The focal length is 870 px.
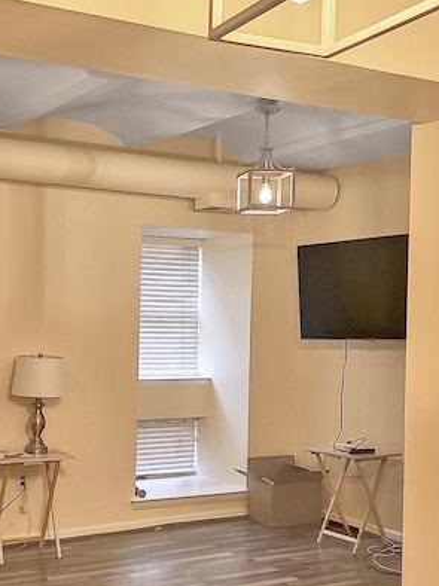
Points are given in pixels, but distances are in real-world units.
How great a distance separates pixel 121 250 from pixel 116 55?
3499 millimetres

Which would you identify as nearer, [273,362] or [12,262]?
[12,262]

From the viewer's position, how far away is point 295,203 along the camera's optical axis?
663 centimetres

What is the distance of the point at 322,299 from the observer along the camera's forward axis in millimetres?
6451

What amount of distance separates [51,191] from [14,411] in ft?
4.99

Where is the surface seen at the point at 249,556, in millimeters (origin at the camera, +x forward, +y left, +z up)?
(5656, -191, -1730)

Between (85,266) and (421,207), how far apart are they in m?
2.89

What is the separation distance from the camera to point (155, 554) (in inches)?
221

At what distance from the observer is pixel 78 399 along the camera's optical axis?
19.7 feet

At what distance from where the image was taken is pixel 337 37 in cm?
196

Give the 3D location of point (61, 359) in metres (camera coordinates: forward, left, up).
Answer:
(5.65, 1.04, -0.44)

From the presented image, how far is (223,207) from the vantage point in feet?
19.8

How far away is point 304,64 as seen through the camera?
9.23ft

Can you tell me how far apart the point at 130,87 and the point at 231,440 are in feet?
10.6

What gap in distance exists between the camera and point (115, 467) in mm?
6141

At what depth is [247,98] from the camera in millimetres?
5092

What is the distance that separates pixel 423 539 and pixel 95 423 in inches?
116

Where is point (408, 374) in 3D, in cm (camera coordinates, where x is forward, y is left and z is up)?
(376, -79, -35)

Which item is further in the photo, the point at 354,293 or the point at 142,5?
the point at 354,293

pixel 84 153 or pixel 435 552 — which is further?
pixel 84 153

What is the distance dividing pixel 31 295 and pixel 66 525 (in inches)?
64.1

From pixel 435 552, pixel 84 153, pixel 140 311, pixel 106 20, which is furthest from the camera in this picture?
pixel 140 311

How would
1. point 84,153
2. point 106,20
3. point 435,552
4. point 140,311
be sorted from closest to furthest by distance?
point 106,20, point 435,552, point 84,153, point 140,311
